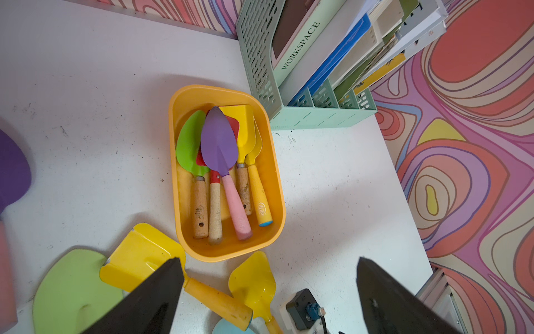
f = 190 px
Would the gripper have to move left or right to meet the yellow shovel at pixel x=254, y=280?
Left
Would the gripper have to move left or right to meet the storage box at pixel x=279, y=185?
Right
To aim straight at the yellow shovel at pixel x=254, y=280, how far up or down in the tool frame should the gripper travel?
211 millimetres down
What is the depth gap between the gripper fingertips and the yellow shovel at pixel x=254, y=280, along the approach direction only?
131 millimetres
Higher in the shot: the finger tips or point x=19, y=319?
The finger tips
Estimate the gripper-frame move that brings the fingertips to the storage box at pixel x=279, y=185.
19 millimetres right; 85 millimetres down; 205 millimetres forward
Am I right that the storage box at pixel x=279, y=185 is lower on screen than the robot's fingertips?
No
